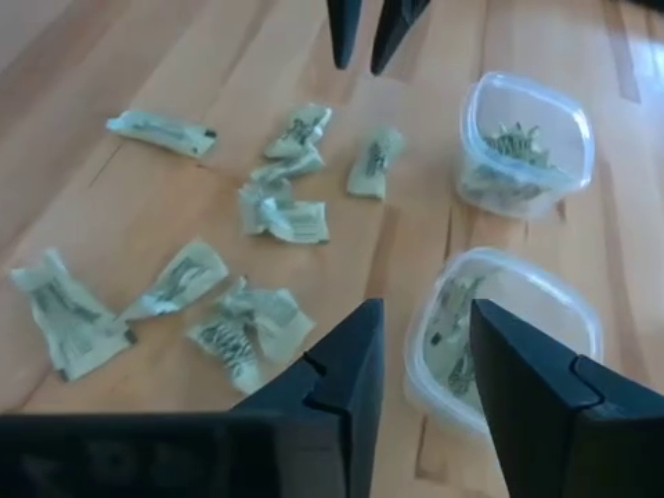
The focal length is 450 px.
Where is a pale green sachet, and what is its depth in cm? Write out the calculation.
Pixel: (195, 270)
Edges: (150, 316), (215, 251)
Apparent span = √((215 - 150)² + (316 - 251)²) = 92 px
Physical span ≈ 4.5 cm
Depth = focal length × physical span / apparent span = 450 × 4.5 / 92 = 22.0 cm
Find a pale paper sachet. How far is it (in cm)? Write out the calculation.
Pixel: (190, 139)
Edges: (109, 119), (212, 145)
Apparent span = √((212 - 109)² + (145 - 119)²) = 106 px
Physical span ≈ 6.5 cm
Depth = focal length × physical span / apparent span = 450 × 6.5 / 106 = 27.6 cm
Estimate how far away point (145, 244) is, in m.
0.245
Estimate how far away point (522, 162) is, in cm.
27.0
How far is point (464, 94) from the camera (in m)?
0.376
